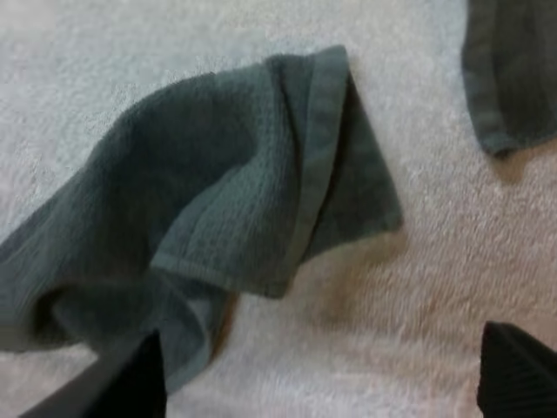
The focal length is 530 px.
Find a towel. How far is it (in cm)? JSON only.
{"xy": [237, 173], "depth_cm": 30.5}
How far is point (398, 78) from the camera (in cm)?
32.9
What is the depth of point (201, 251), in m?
0.290
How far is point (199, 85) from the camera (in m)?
0.300
